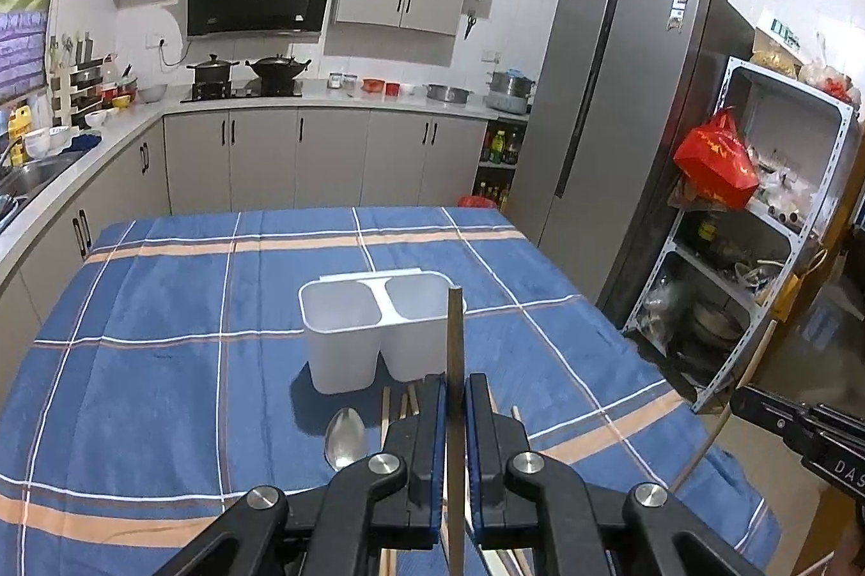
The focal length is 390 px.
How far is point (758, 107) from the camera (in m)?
1.37
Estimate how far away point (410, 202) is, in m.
2.50
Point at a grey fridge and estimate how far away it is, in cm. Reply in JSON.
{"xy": [641, 44], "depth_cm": 127.3}
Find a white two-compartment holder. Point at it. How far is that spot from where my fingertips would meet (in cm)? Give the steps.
Where the fingertips would meet: at (455, 386), depth ≈ 13.1 cm
White two-compartment holder: at (410, 323), depth ≈ 34.6 cm
Forward = object depth - fingertip depth = 34.6 - 13.1 = 21.5 cm
Right of the fingertips ≈ -4.0 cm
Down from the fingertips ≈ 0.0 cm
Distance = √(forward² + right² + down²) = √(21.5² + (-4.0)² + 0.0²) = 21.9 cm
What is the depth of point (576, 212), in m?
1.78
